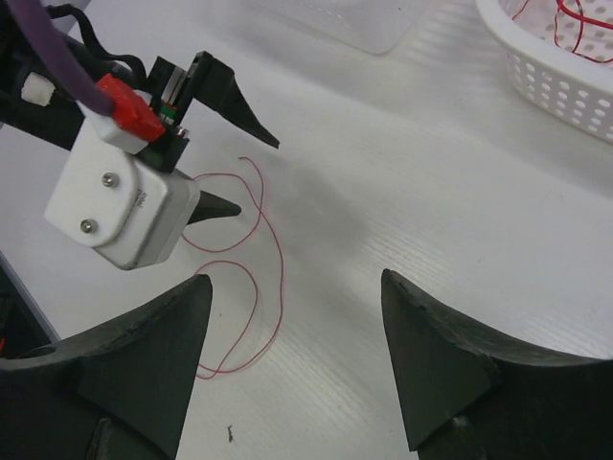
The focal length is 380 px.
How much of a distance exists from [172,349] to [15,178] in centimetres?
55.1

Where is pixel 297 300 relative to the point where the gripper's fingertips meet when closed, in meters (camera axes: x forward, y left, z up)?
(0.153, 0.004, -0.035)

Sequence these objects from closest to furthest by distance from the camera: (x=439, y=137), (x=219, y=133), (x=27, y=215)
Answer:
1. (x=439, y=137)
2. (x=219, y=133)
3. (x=27, y=215)

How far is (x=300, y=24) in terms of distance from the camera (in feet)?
1.260

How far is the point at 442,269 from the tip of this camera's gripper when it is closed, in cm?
15.5

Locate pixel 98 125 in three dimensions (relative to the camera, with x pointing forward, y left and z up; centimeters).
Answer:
(13.6, 7.6, 3.9)

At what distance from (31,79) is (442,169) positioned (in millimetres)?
260

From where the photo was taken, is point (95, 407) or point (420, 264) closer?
point (95, 407)

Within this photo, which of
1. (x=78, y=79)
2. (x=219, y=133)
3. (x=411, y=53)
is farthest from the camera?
(x=219, y=133)

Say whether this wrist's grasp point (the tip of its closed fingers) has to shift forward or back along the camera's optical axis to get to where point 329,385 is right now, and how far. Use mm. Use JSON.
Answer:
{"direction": "forward", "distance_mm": 125}

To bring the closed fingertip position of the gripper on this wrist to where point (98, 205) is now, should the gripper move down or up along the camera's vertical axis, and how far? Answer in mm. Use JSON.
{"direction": "up", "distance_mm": 30}

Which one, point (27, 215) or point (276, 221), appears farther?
point (27, 215)

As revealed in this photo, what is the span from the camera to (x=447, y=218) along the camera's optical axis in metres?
0.276

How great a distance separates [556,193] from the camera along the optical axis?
0.253 m

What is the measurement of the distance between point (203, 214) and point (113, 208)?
0.417 ft

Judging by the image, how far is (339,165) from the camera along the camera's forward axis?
1.057 feet

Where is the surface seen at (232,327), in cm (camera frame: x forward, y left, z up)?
(31.8, 6.4, -8.0)

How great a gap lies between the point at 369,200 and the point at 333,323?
0.100 metres

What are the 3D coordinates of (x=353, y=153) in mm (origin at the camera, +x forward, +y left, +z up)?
(320, -38, 67)

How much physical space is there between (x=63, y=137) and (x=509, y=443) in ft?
0.762

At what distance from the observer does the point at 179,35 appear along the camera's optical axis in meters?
0.457

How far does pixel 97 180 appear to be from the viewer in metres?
0.144

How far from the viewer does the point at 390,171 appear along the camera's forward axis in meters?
0.303

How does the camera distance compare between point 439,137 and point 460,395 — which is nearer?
point 460,395

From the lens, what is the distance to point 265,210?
0.338 m

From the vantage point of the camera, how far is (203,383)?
1.029 ft

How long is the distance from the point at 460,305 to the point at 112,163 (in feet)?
0.734
